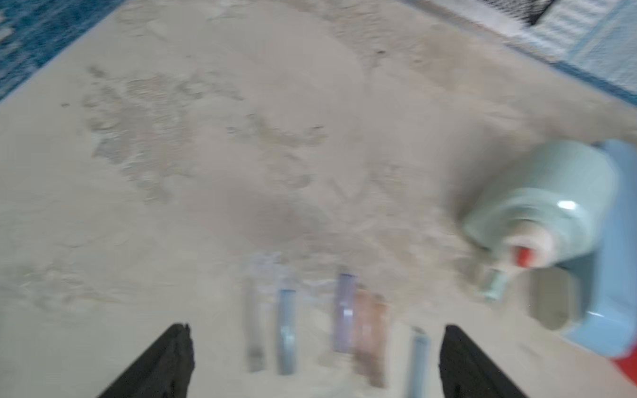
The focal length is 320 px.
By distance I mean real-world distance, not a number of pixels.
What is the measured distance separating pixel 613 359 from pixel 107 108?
0.437 meters

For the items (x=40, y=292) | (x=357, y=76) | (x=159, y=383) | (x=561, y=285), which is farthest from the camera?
(x=357, y=76)

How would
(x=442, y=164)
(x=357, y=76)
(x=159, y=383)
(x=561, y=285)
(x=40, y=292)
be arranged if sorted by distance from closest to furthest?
(x=159, y=383) → (x=40, y=292) → (x=561, y=285) → (x=442, y=164) → (x=357, y=76)

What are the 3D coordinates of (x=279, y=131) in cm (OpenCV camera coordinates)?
(-3.5, -5.7, 27.7)

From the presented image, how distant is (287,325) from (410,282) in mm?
96

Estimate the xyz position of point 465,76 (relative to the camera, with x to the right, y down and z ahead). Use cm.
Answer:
(16.9, -13.3, 35.2)

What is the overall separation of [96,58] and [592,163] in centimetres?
40.0

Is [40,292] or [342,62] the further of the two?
[342,62]

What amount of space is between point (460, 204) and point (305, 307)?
0.159 metres

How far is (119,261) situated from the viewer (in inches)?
8.58

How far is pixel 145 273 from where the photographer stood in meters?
0.218

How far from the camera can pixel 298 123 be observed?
0.933ft

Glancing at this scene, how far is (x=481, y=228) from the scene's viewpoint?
249mm

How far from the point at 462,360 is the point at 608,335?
19.7 centimetres

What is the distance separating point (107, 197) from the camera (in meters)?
0.231

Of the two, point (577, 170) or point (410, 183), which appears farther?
point (410, 183)

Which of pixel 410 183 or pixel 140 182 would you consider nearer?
pixel 140 182

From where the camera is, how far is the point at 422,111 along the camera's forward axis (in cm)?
31.8

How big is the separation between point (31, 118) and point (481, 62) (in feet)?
1.480

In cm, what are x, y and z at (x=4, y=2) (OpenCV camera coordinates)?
(-25.9, -15.2, 24.5)

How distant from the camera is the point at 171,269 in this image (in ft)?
0.726

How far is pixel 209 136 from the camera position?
0.263 meters

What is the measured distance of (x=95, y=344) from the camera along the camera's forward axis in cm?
20.0
